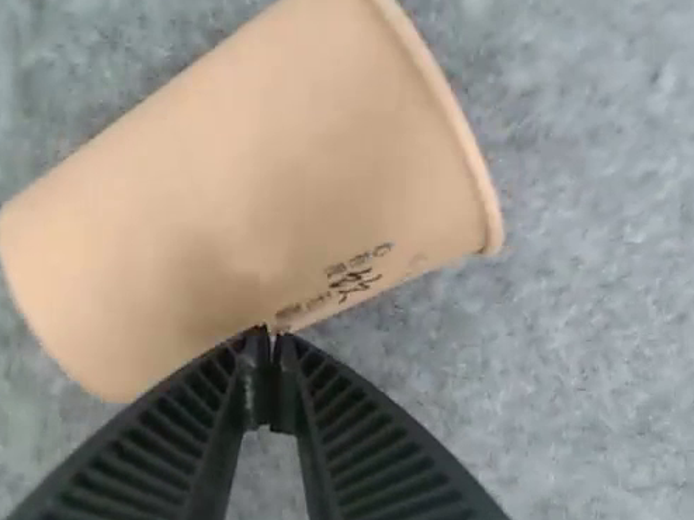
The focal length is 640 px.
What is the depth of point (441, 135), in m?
0.115
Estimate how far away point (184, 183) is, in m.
0.127
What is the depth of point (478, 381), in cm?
18.0
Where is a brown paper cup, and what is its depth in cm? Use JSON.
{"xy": [302, 172], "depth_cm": 12.2}
